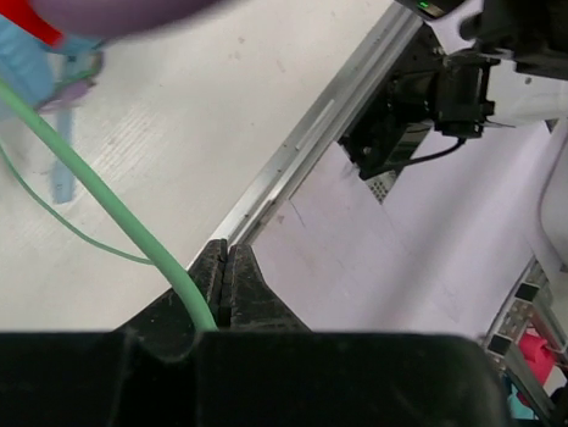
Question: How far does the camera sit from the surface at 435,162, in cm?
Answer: 67.3 centimetres

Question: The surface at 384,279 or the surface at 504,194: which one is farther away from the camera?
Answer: the surface at 504,194

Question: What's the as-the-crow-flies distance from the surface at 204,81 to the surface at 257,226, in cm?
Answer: 15.9 centimetres

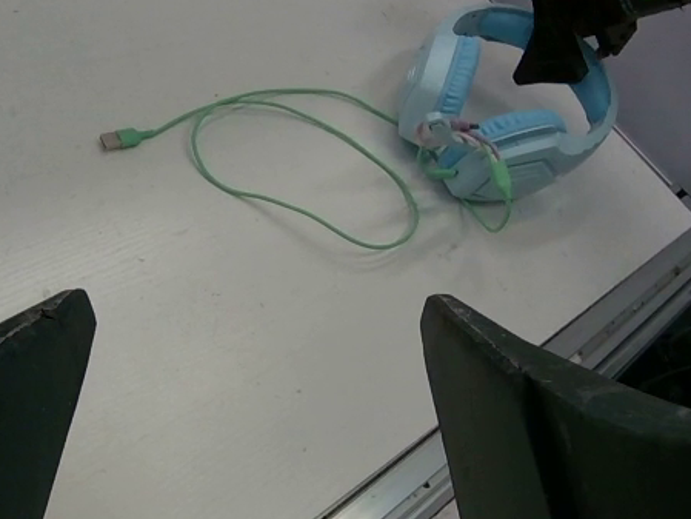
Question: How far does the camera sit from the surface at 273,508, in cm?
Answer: 36.3 centimetres

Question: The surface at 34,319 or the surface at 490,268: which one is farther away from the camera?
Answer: the surface at 490,268

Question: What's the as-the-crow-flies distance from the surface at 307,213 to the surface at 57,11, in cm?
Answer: 27.5 centimetres

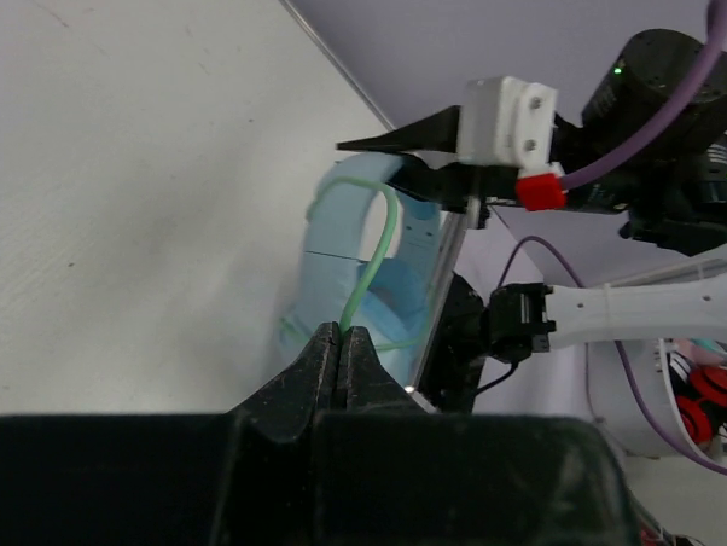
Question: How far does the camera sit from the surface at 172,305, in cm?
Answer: 40.8 centimetres

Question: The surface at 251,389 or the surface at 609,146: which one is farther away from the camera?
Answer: the surface at 251,389

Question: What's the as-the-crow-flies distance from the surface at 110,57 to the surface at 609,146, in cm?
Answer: 42.8 centimetres

